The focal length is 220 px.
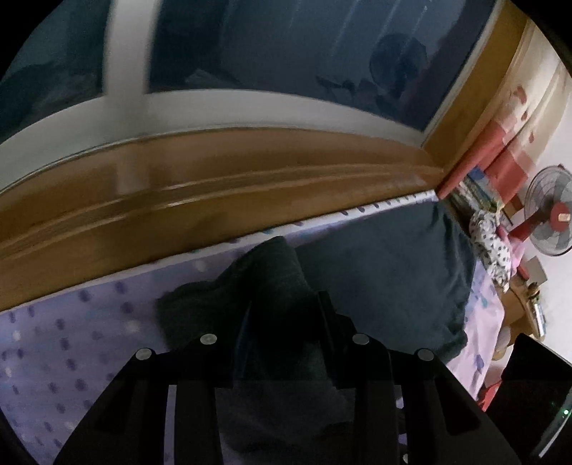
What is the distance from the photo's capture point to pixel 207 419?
4.0 cm

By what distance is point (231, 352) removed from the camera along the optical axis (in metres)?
0.069

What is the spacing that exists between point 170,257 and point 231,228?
0.068m

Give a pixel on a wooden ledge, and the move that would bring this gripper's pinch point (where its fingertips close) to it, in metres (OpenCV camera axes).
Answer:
[215,186], offset (-0.056, -0.077, 0.037)

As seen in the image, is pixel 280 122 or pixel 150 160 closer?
pixel 150 160

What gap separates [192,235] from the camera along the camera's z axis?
189mm

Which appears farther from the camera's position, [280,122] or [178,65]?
[280,122]

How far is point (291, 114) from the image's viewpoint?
0.837 ft

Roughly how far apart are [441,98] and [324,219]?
0.476m

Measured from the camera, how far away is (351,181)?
0.846ft

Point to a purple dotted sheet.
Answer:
[72,340]

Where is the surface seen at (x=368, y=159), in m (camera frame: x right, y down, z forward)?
(0.126, -0.121, 0.300)

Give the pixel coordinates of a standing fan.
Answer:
(551, 218)

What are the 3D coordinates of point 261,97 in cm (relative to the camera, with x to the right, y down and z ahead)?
(-2.7, -16.5, 21.7)

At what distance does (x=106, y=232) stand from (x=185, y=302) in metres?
0.087

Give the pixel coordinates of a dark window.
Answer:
(286,54)

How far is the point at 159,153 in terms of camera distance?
0.561ft

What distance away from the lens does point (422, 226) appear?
0.357 m

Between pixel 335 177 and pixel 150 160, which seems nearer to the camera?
pixel 150 160

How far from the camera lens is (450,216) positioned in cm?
42.1

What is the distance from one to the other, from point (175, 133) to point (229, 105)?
67 mm

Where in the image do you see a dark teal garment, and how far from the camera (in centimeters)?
[386, 283], 25.0 centimeters
